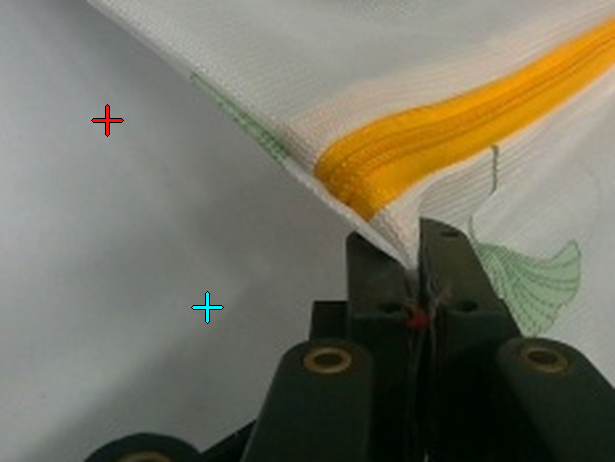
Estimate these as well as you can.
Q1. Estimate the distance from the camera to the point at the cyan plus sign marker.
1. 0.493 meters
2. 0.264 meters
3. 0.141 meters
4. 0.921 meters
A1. 3

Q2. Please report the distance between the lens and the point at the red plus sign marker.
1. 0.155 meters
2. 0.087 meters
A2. 1

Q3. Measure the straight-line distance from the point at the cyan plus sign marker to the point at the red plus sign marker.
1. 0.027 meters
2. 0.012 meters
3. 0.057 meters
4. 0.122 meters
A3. 3

